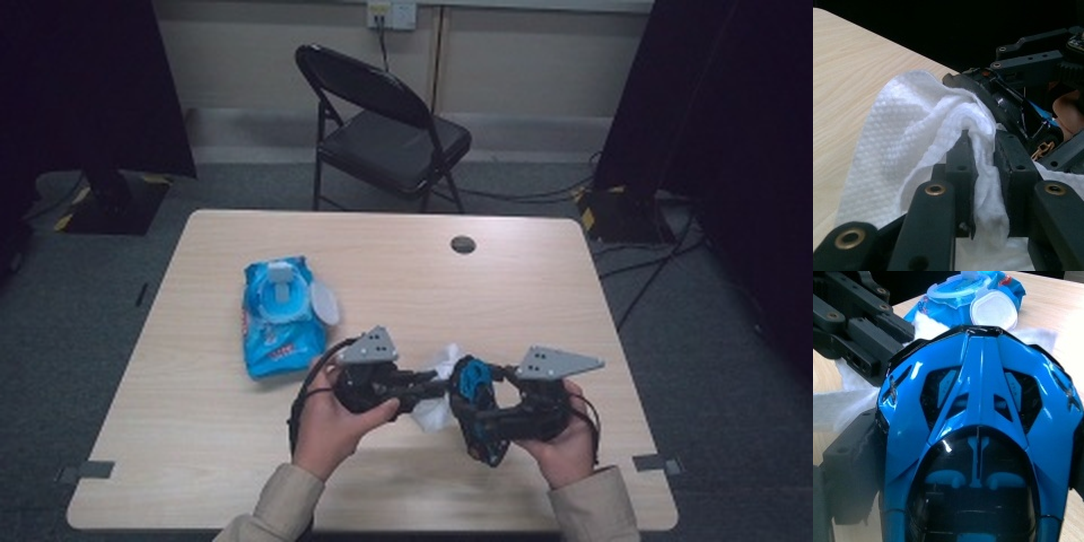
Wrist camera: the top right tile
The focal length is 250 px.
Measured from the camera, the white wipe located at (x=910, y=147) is 12.4 cm away.
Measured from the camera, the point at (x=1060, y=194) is 6.4 cm away.
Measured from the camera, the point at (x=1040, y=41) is 17.6 cm away.
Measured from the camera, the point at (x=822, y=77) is 33.5 cm away.
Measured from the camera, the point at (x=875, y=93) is 33.8 cm away.
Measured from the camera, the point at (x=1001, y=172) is 8.5 cm away.
